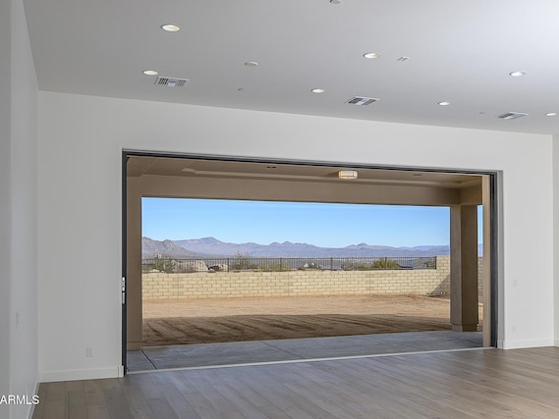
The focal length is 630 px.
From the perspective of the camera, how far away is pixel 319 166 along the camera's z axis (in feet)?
25.6

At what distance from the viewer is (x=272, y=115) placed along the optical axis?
7.37 meters

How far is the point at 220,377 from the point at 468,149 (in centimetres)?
435

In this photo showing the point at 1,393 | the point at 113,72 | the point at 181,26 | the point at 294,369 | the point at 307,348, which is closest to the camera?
the point at 1,393

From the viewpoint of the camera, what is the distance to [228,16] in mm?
4404

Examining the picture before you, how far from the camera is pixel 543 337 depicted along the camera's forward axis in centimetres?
857

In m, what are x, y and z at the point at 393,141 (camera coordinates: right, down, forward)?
(1.43, -0.85, 7.89)

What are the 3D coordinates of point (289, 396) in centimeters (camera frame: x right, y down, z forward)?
(9, 168, 566)

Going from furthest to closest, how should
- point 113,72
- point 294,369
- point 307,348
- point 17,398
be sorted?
point 307,348 → point 294,369 → point 113,72 → point 17,398

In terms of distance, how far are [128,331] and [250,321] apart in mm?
3030

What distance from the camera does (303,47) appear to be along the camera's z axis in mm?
5069

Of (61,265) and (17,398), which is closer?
(17,398)

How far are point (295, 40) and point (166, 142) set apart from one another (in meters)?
2.52

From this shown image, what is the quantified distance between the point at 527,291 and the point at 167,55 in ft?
19.2

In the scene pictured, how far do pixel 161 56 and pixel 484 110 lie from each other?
3842 mm

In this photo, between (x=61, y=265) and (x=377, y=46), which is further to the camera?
(x=61, y=265)

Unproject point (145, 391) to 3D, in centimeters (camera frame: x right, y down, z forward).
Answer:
(-125, 170, 591)

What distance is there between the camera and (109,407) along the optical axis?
5293 mm

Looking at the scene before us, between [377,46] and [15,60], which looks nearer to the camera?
[15,60]

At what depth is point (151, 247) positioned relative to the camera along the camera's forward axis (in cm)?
1021

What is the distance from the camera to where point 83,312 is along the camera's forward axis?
21.4ft

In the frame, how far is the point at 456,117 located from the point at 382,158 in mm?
1002

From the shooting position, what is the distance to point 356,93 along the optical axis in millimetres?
6484
